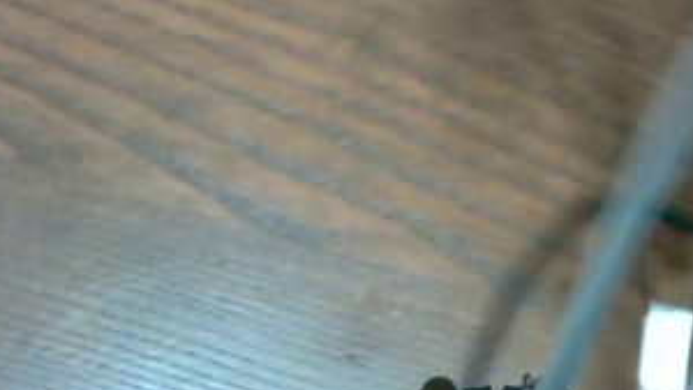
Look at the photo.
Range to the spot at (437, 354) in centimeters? 25.9
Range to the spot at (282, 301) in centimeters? 26.1
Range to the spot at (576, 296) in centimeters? 25.6
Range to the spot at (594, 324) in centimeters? 25.5
